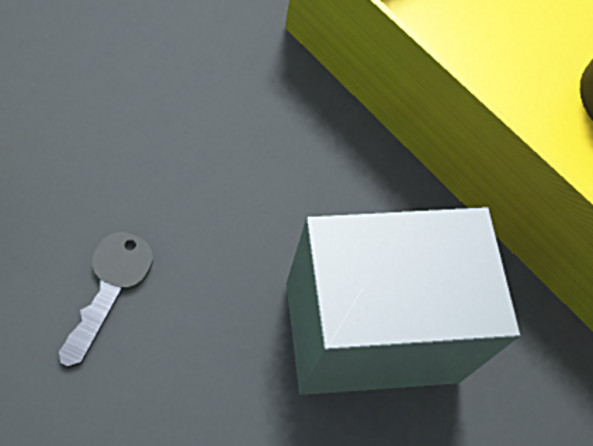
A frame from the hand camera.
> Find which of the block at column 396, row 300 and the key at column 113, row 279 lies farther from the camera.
key
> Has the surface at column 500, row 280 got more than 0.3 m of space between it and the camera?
no
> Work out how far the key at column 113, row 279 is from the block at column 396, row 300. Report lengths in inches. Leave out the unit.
3.8
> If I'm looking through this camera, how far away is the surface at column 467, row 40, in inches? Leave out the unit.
12.3
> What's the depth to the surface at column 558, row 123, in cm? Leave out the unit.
30.0
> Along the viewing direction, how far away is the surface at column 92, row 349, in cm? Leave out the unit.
24.3
